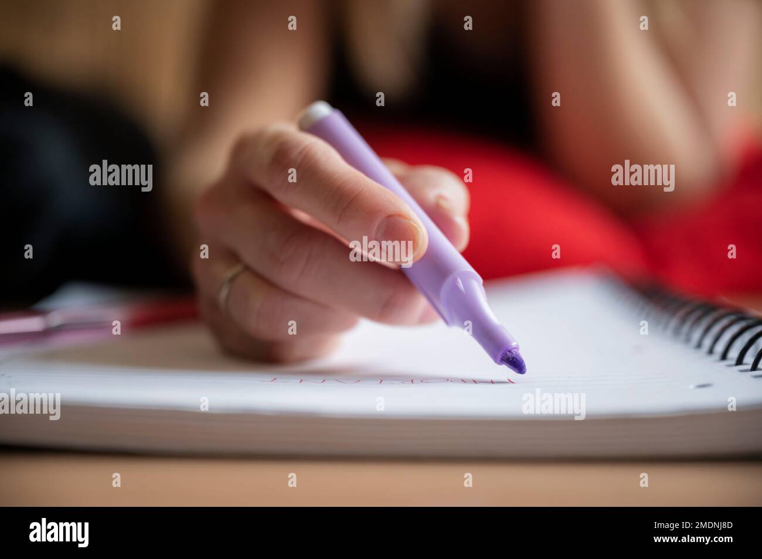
Quick one: depth of the purple highlighter at pixel [441, 252], in cm?
30.3 cm.
Please report the distance between the lens and pixel [621, 456]. In cm, please.
26.7 cm.
Please tell me the depth of pixel [307, 301] as seen from the camera. In cm, please.
33.5 cm.
What distance is the gold ring at pixel [227, 285] from the camera at, in cm?
35.7 cm.
I'm trying to figure out if pixel [266, 474] or pixel [280, 257] is closer to the camera. Which?
Pixel [266, 474].
What's the spatial distance between the gold ring at pixel [227, 285] and the purple highlighter at pixel [441, 252], in cm?
9.4 cm.
how far apart pixel [280, 257] and pixel [307, 301]
In cm, please.
1.8 cm.
Checking: how far is pixel [266, 474] from pixel [621, 456], in cm?
10.0 cm.
